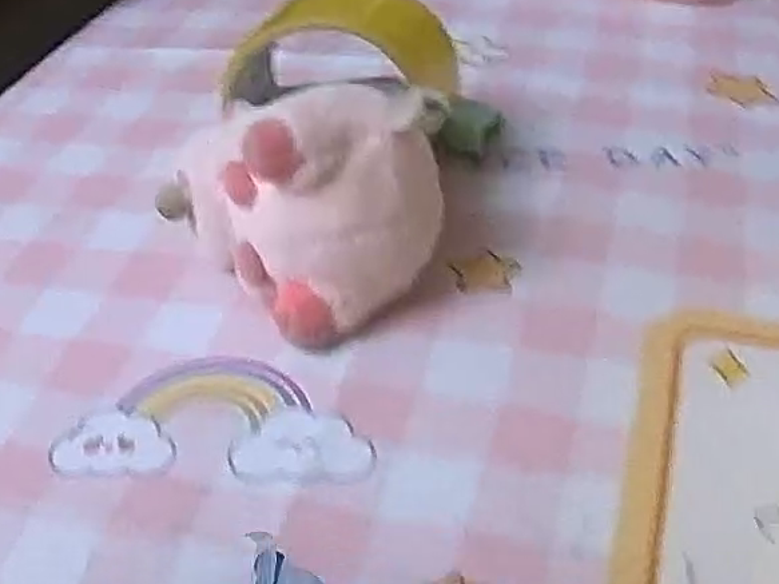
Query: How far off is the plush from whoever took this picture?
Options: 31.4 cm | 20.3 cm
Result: 31.4 cm
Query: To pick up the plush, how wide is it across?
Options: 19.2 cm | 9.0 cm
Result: 9.0 cm
